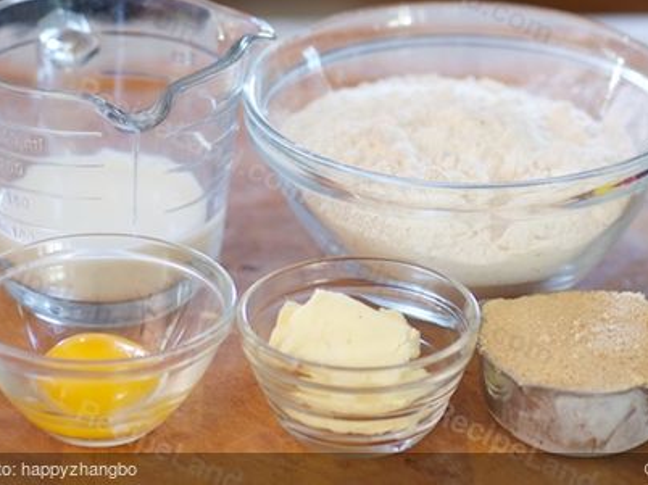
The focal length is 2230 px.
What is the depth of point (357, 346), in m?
0.681
